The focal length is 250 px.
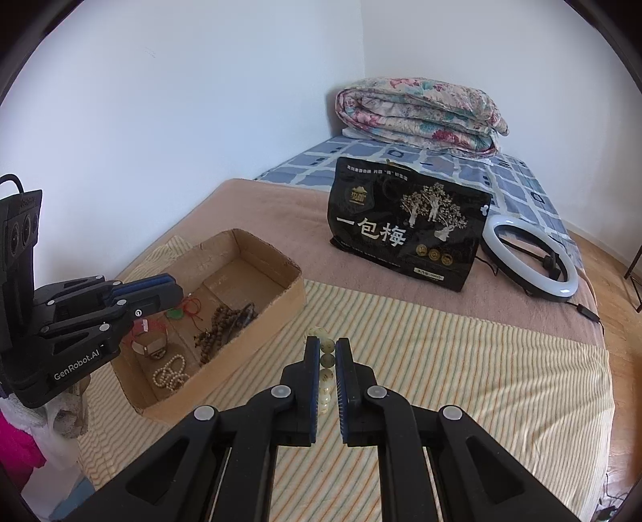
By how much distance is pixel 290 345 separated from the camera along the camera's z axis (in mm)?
290

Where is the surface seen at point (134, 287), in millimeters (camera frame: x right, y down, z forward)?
(-134, 6, 138)

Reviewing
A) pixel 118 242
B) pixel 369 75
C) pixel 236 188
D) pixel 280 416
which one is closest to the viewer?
pixel 280 416

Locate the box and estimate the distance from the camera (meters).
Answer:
(280, 321), 0.293 meters

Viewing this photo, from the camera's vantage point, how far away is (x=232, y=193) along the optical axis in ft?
1.91

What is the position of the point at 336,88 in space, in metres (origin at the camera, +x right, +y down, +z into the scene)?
(0.068, -0.910, 0.926)

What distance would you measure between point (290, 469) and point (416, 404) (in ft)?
0.48

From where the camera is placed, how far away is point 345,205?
1.198 ft

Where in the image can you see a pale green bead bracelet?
[327, 363]

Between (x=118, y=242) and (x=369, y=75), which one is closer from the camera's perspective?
(x=118, y=242)

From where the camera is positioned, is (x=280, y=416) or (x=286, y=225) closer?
(x=280, y=416)

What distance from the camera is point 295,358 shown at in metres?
0.28

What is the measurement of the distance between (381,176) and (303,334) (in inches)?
9.51

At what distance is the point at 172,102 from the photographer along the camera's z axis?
0.38m

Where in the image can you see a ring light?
(529,257)

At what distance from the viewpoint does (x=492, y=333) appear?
0.892 feet

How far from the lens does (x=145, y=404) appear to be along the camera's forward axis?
0.646ft

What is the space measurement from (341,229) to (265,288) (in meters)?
0.15

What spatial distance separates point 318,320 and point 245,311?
0.311 ft

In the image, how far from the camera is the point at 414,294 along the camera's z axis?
1.101 ft
